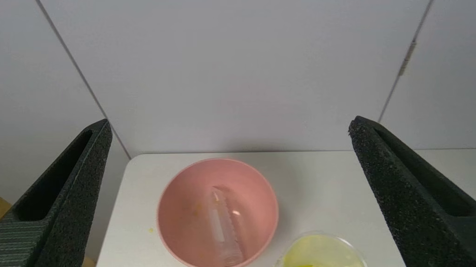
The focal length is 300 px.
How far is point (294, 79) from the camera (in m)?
0.372
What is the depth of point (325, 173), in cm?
46.6
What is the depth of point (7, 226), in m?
0.069
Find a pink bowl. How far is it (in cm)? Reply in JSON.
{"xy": [179, 213], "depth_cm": 41.6}
